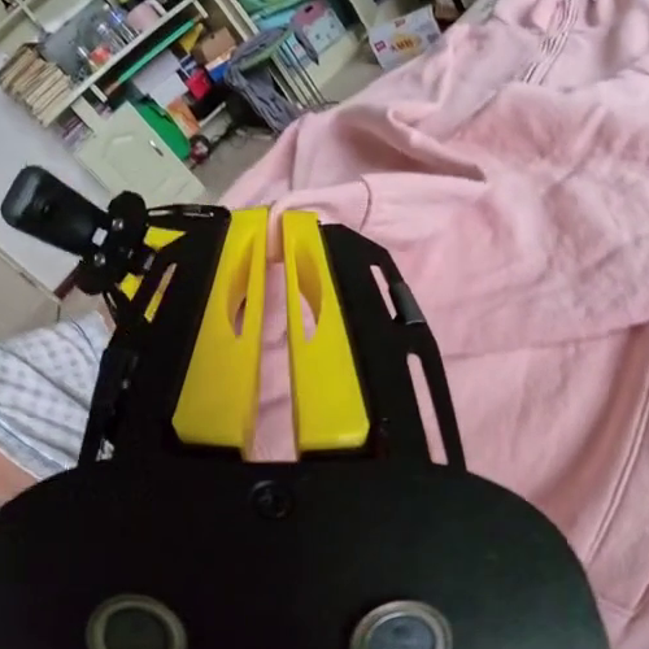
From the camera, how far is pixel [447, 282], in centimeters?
27.4

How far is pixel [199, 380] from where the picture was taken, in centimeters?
7.1

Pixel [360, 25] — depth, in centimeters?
196.4

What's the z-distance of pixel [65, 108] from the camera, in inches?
56.9

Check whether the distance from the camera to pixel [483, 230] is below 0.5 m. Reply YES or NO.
YES

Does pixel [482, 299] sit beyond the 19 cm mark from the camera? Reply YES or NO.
YES

